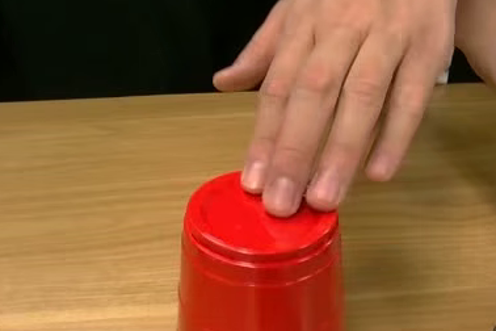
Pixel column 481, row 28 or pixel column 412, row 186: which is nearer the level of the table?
Pixel column 412, row 186.
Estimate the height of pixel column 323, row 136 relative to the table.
Roughly 0.135 metres.
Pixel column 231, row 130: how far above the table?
Roughly 0.000 metres.
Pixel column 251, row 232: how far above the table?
Roughly 0.113 metres.
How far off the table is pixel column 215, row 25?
Roughly 0.061 metres.
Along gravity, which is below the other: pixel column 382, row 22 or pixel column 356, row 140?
Pixel column 356, row 140.
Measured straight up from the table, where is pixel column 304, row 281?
Roughly 0.098 metres.
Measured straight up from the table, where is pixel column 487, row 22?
Roughly 0.150 metres.
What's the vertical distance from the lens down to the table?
Roughly 0.230 metres.
